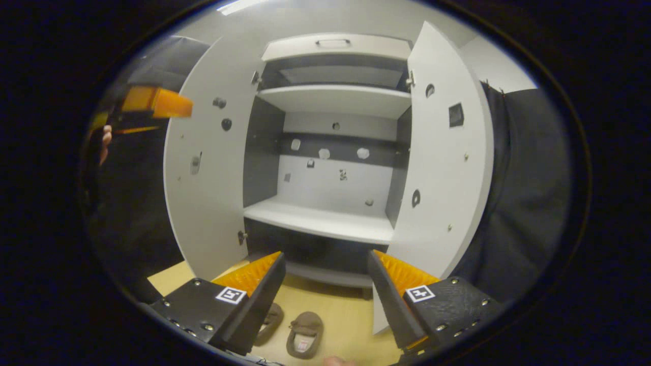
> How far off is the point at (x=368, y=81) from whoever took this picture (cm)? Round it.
~53 cm
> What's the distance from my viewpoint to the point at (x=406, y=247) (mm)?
~325 mm
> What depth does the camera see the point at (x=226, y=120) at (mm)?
~333 mm
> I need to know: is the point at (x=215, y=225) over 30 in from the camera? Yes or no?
No
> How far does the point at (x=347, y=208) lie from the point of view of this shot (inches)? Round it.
~28 in
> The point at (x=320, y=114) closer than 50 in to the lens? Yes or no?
Yes
